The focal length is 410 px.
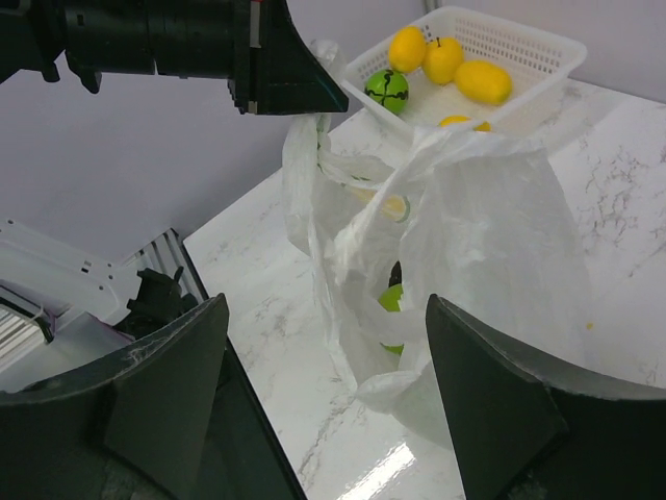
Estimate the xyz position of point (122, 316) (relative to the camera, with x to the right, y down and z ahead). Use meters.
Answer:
(-0.258, 0.080, 0.499)

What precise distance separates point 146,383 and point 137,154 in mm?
755

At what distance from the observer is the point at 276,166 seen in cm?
89.8

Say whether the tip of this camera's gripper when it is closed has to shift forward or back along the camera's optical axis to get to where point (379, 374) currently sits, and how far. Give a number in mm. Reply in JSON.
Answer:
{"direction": "forward", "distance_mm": 138}

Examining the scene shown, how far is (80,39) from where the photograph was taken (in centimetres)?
26.1

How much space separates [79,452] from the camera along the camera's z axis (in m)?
0.063

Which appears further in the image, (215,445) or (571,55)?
(571,55)

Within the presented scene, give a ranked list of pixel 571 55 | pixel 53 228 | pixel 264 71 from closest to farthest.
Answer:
pixel 264 71, pixel 571 55, pixel 53 228

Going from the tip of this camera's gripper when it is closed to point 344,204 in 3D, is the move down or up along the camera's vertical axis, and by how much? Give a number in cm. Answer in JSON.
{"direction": "up", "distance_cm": 6.0}

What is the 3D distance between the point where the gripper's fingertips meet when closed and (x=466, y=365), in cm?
5.7

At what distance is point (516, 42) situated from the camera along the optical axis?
65.3cm

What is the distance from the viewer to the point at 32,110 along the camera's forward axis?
0.626m

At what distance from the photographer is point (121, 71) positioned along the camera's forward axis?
11.22 inches

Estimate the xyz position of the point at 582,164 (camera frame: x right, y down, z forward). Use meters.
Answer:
(0.353, -0.122, 0.567)

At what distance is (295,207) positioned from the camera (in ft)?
1.141

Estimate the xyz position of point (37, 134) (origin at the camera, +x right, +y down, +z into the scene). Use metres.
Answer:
(-0.471, -0.186, 0.646)

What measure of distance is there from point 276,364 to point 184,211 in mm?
441

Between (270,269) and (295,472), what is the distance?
12.26 inches

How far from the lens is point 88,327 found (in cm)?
74.8

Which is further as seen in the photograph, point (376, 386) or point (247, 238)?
point (247, 238)

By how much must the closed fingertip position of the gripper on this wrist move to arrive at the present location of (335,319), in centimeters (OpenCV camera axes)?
(0.5, 2.6, 13.2)

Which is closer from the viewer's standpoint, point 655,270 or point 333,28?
point 655,270

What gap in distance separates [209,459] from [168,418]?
479mm

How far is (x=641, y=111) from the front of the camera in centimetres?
58.3

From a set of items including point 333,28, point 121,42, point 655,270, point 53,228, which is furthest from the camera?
point 333,28

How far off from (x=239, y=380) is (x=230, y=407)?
38mm

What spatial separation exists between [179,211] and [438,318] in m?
0.798
